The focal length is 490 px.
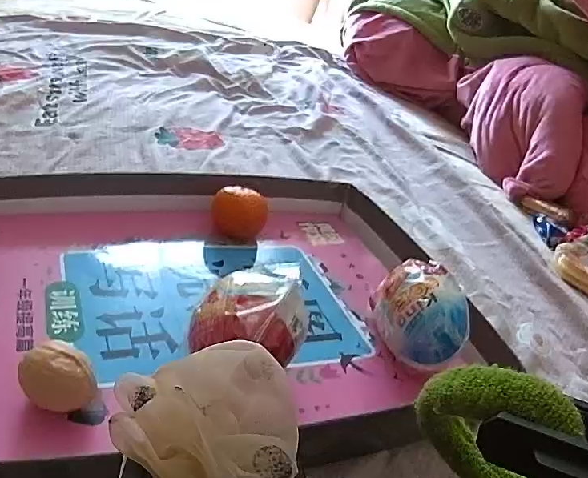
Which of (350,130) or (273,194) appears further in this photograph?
(350,130)

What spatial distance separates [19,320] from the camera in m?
0.226

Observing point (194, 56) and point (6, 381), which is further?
point (194, 56)

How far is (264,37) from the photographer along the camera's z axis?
3.474ft

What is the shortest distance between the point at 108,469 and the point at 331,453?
10.1 centimetres

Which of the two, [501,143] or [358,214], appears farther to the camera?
[501,143]

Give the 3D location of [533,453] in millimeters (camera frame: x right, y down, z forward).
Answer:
(82, 64, 138)

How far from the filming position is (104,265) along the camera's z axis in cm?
28.6

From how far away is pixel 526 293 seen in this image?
44.7 centimetres

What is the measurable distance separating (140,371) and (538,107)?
713 mm

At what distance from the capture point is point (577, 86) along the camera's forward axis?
0.688 m

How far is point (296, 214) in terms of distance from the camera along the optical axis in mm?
407

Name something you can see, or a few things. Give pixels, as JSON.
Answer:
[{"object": "cream mesh pouch", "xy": [210, 416]}]

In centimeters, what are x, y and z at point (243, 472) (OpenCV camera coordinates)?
(-0.9, 4.6, 9.1)

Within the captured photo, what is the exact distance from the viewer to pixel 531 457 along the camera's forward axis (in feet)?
0.455

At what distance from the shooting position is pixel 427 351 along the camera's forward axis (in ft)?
0.835

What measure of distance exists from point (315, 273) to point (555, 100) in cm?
57.1

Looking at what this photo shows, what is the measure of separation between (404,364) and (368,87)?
32.19 inches
